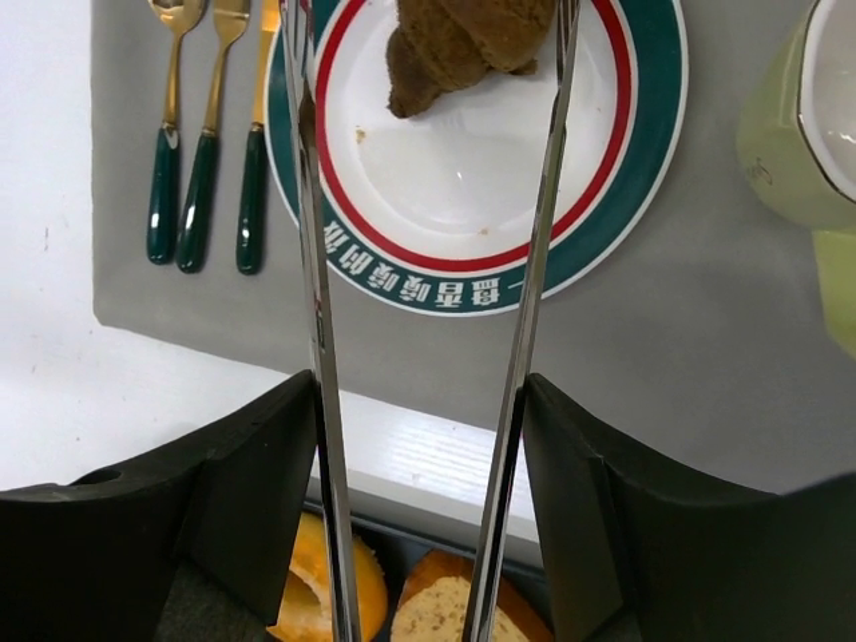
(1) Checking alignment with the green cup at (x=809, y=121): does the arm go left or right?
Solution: Right, that's it.
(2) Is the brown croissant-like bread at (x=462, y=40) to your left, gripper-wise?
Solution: nope
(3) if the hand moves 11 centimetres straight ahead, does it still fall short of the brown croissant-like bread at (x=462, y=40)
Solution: yep
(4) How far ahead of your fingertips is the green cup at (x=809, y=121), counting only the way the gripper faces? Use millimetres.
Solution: Looks like 40 millimetres.
